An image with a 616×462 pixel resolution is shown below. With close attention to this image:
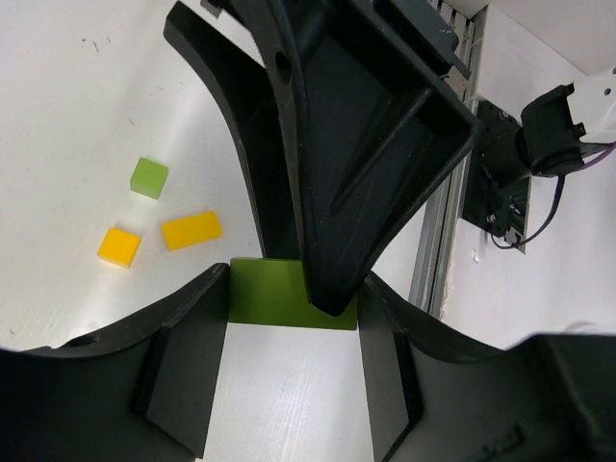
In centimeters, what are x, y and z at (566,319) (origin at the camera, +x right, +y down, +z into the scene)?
(37.0, 12.1, 53.6)

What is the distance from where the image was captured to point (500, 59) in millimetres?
590

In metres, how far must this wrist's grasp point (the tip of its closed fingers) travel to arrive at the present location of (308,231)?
0.036

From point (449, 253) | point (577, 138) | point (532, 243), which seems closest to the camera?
point (577, 138)

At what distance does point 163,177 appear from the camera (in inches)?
13.08

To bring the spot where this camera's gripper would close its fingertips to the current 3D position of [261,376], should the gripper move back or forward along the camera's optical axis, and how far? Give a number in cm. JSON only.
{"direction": "forward", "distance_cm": 20.4}

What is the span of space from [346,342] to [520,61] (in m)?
0.544

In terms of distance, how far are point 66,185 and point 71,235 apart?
0.145ft

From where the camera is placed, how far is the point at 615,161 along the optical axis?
2.206ft

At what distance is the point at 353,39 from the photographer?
11.0 centimetres

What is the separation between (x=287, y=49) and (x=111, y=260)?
26.8 centimetres

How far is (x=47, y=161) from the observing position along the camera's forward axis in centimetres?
32.0

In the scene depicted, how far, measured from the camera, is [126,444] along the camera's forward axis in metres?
0.071

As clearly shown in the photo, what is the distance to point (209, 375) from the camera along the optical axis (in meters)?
0.119

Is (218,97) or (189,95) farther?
(189,95)

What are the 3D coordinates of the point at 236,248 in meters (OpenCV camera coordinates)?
(-0.070, 0.014, 0.370)

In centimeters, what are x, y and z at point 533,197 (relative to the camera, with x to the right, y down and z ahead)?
(33.8, -5.5, 56.1)

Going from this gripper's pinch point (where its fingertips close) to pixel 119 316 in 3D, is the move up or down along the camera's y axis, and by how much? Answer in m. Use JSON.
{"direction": "down", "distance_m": 0.052}

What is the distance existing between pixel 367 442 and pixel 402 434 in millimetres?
351

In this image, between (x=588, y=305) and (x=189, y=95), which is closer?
(x=189, y=95)

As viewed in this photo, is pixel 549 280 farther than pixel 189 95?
Yes

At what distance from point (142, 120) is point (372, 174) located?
0.309 metres

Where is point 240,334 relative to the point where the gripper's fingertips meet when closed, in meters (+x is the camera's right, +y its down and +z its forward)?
(-0.058, 0.077, 0.204)

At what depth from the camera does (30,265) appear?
0.300 metres

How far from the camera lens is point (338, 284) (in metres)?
0.125

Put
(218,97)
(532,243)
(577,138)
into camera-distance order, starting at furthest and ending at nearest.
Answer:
(532,243)
(577,138)
(218,97)

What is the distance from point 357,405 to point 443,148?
1.084 feet
